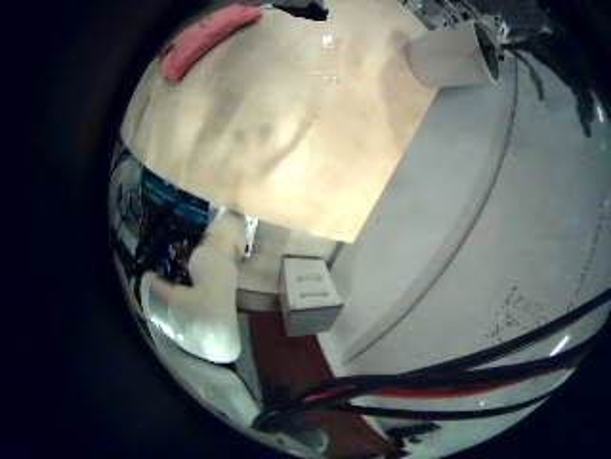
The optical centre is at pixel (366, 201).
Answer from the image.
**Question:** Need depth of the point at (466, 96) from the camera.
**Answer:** About 715 millimetres

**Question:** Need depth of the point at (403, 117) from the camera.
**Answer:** About 363 millimetres

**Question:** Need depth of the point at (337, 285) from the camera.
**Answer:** About 1135 millimetres

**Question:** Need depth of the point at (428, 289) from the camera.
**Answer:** About 641 millimetres

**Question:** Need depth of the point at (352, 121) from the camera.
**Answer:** About 304 millimetres

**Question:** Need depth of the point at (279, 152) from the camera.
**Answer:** About 257 millimetres

